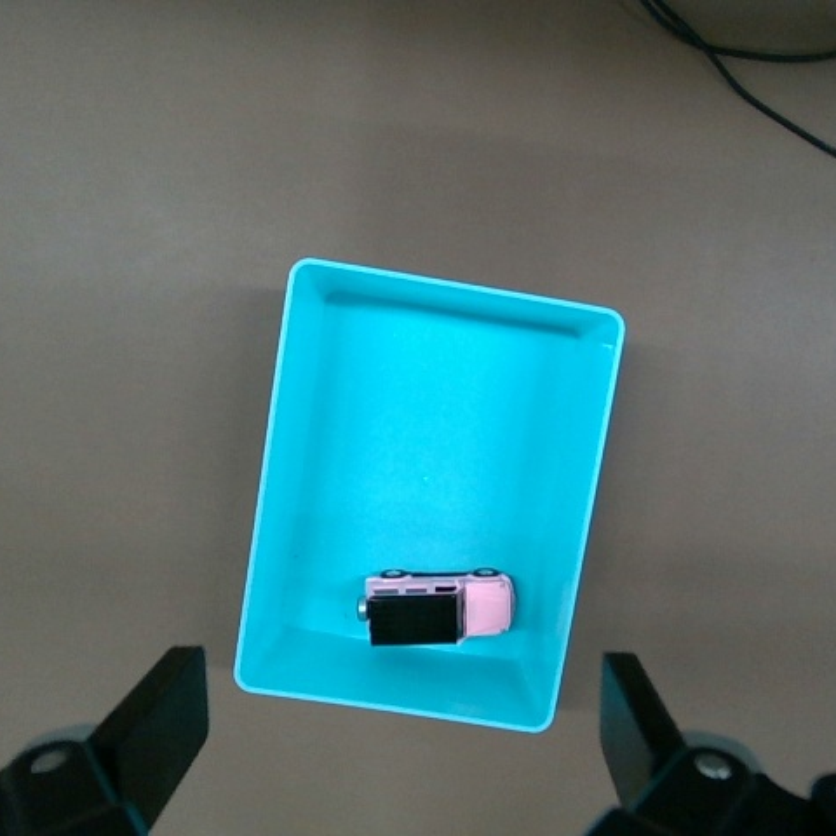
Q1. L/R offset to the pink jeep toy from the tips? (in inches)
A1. Around 0.9 inches left.

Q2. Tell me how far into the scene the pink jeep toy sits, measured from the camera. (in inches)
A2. That's 21.5 inches.

